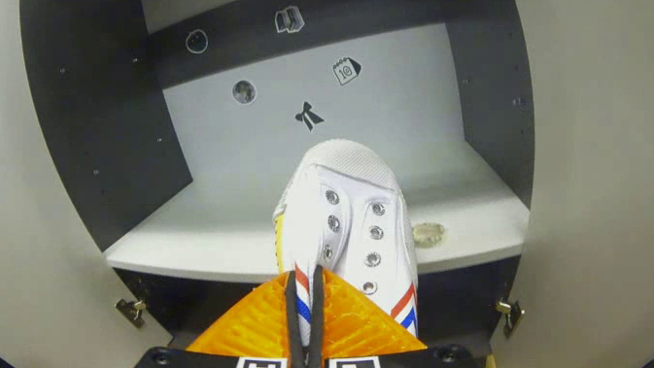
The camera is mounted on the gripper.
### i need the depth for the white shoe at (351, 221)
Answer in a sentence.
By my estimate, the white shoe at (351, 221) is 6.2 inches from the camera.

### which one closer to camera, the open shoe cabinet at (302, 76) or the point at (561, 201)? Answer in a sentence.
Comparing the open shoe cabinet at (302, 76) and the point at (561, 201), the smaller distance from the camera belongs to the point at (561, 201).

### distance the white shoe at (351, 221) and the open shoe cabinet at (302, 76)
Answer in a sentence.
Going straight from the white shoe at (351, 221) to the open shoe cabinet at (302, 76) covers 14.6 inches.

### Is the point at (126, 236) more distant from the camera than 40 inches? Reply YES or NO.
NO

